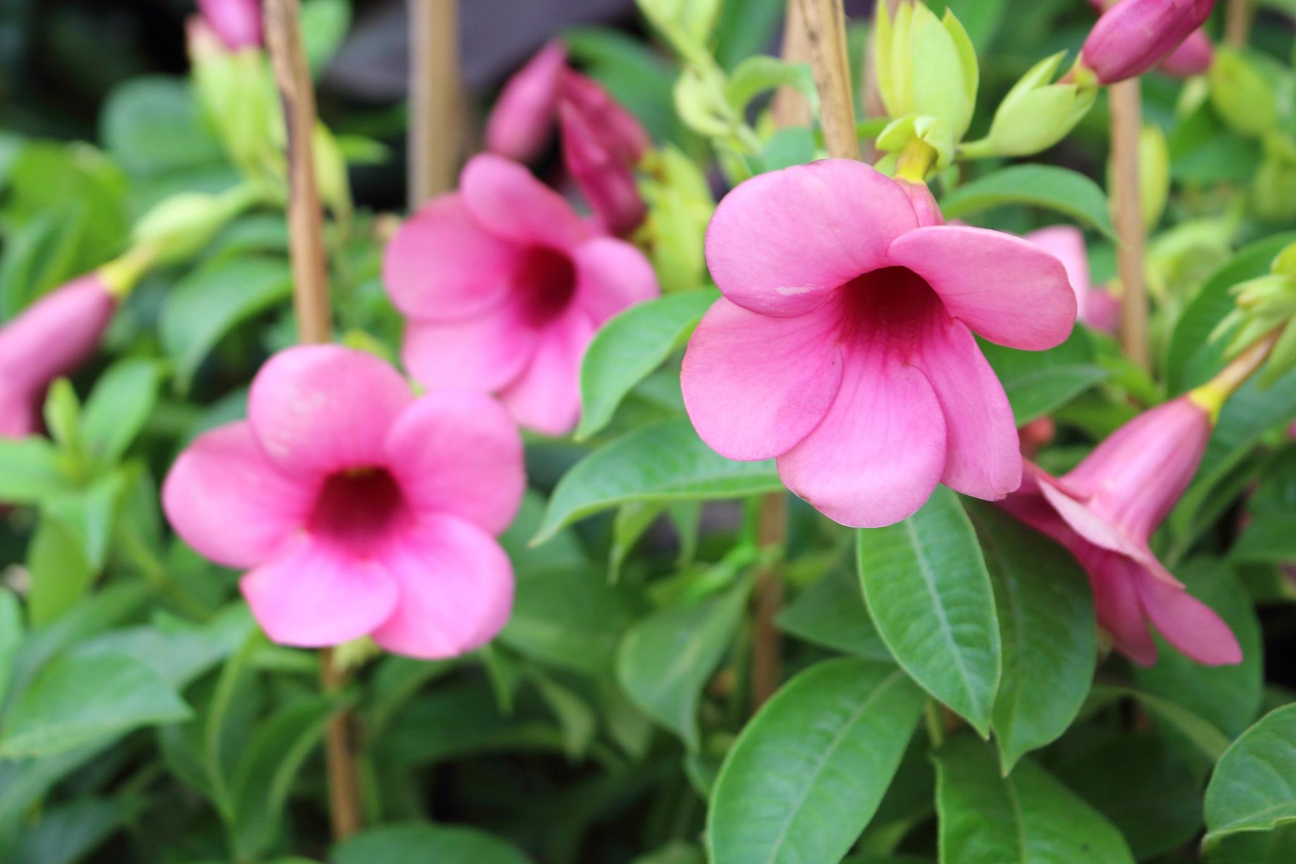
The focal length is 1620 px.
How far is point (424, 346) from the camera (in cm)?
41.7
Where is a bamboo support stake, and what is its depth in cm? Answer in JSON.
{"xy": [1129, 220], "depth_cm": 39.5}
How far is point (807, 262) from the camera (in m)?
0.284
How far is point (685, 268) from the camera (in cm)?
40.1
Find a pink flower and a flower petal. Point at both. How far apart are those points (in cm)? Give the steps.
Pink flower: pixel (866, 342), depth ≈ 30.7 cm
Flower petal: pixel (802, 235), depth ≈ 28.0 cm
Offset across the image ≈ 2.2 cm
Depth offset = 30.7 − 28.0 = 2.7 cm
Distance = √(offset across the image² + depth offset²) = √(2.2² + 2.7²) = 3.5 cm
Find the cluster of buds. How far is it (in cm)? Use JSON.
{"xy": [582, 135], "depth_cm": 40.3}
